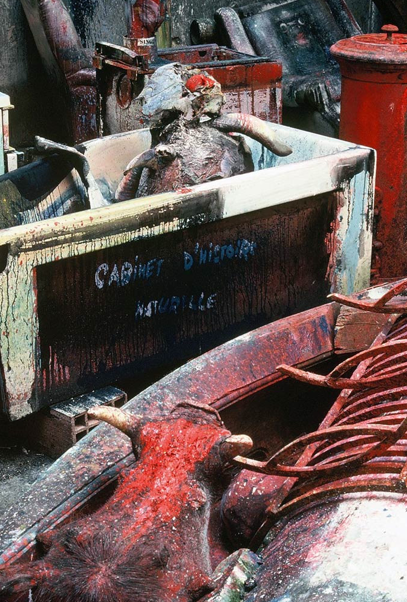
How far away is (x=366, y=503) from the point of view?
5.64 feet

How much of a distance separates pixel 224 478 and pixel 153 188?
2121 mm

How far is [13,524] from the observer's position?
213 cm

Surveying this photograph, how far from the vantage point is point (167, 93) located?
13.0 ft

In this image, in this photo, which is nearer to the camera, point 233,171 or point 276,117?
point 233,171

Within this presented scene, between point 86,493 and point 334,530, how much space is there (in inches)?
30.1

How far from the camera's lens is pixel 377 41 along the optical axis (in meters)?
4.69

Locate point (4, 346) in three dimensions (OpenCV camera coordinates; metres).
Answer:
(-0.75, 0.17, 3.30)

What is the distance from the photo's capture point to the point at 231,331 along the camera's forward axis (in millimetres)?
3971

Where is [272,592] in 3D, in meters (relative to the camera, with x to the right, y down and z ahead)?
(0.13, 0.54, 1.64)

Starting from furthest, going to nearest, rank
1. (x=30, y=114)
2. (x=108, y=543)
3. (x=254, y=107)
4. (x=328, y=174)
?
(x=30, y=114)
(x=254, y=107)
(x=328, y=174)
(x=108, y=543)

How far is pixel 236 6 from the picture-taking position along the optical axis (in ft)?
24.3

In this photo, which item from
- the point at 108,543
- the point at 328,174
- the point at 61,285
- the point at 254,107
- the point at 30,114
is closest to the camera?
the point at 108,543

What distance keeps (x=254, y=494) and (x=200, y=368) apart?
62 cm

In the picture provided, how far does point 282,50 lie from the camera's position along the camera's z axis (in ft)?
24.0

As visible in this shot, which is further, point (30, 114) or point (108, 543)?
point (30, 114)

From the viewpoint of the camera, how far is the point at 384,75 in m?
4.60

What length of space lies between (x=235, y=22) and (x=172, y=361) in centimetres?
414

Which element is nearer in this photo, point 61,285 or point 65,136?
point 61,285

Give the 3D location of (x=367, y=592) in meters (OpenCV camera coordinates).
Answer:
(0.29, 0.50, 1.52)

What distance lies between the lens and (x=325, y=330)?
10.2ft

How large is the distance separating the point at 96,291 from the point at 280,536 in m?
1.83

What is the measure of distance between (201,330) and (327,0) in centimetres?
471
